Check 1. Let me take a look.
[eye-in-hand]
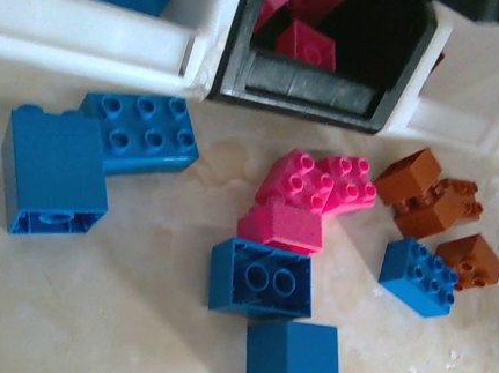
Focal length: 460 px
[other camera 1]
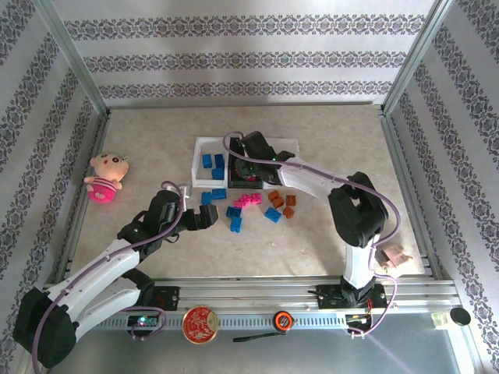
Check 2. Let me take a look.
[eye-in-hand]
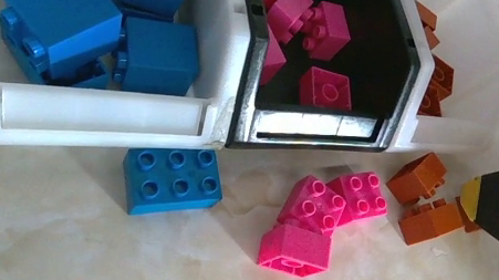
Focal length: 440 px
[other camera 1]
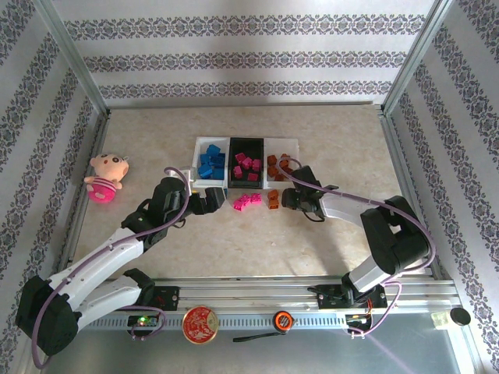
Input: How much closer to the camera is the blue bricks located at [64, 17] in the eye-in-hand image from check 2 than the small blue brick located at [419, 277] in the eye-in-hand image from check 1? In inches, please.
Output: 3.2
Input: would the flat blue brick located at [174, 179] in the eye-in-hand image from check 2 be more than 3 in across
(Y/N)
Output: N
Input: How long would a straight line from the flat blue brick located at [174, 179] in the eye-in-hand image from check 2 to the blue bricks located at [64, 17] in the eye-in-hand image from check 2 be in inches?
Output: 3.7
